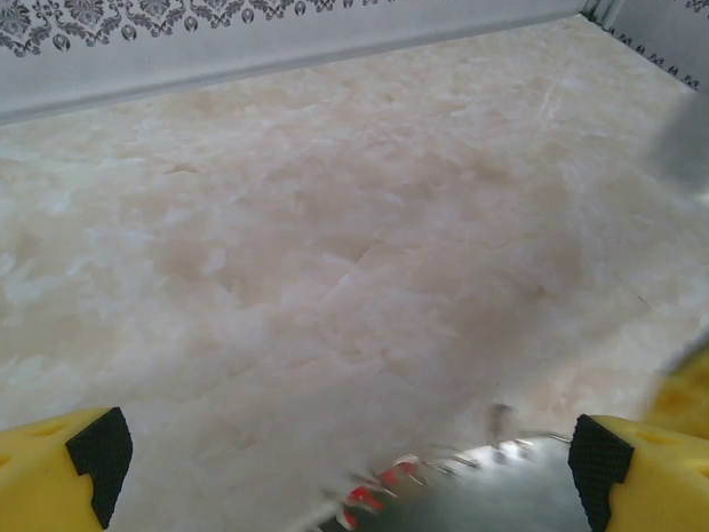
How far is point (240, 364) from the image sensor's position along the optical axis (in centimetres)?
28.7

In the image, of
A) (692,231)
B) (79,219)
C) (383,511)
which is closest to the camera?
(383,511)

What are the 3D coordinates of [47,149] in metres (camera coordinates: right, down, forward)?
(-0.268, -0.102, 0.385)

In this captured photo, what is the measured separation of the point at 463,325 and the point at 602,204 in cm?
20.0

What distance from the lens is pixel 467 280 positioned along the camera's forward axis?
34.5cm

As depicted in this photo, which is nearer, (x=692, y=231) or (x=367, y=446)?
(x=367, y=446)

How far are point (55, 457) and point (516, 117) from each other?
50.2 centimetres

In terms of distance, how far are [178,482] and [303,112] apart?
34.4 centimetres

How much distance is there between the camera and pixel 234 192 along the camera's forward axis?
0.375 metres

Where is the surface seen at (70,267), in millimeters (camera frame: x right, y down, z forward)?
(-204, 1, 317)

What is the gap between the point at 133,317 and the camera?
29.9 cm

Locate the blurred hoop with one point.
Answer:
(492,494)

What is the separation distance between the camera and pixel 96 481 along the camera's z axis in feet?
0.273

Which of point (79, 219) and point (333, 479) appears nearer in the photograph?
point (333, 479)

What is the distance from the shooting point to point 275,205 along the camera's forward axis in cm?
37.2

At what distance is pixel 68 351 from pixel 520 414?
291 mm

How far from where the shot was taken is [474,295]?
0.337m

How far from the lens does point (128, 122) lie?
41.5 cm
